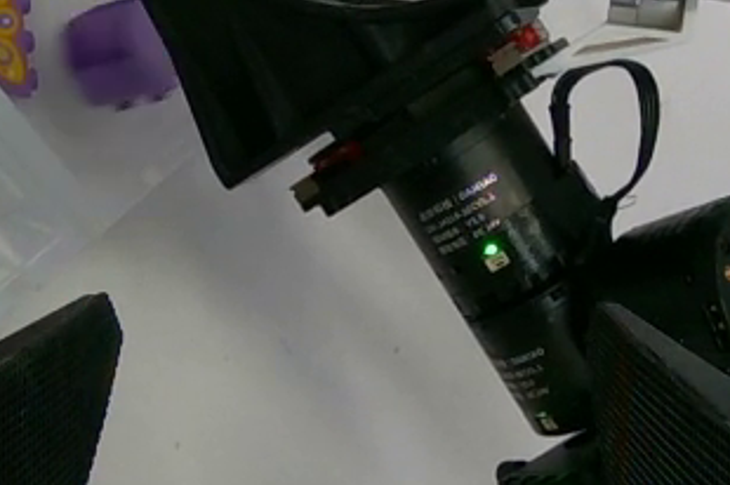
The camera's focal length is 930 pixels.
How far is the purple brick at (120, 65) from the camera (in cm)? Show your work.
Physical size ≈ 4.4 cm
Edge pixels: (92, 8), (138, 101)
Size in pixels = √((138 - 92)² + (101 - 8)²) = 104 px
Distance = focal length × physical size / size in pixels = 930 × 4.4 / 104 = 39.3 cm
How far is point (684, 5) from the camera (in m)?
0.275
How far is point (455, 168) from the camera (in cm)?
28.4
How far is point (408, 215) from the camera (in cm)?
30.1
